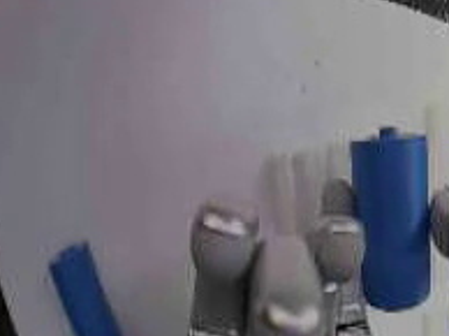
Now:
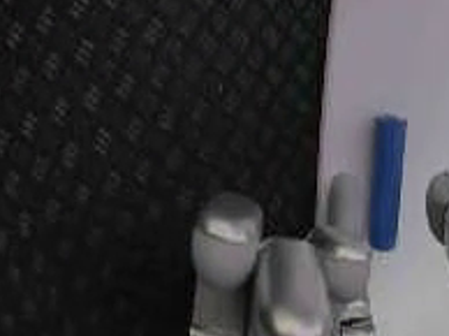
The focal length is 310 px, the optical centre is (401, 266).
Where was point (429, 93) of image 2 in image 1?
[152, 177]
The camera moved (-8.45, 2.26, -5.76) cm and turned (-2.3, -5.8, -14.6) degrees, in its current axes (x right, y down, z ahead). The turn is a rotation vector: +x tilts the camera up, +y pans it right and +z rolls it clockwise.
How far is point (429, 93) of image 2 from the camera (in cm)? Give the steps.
In image 1: (152, 177)
Lens distortion: too large to triangulate
Estimated depth ≈ 15.2 cm
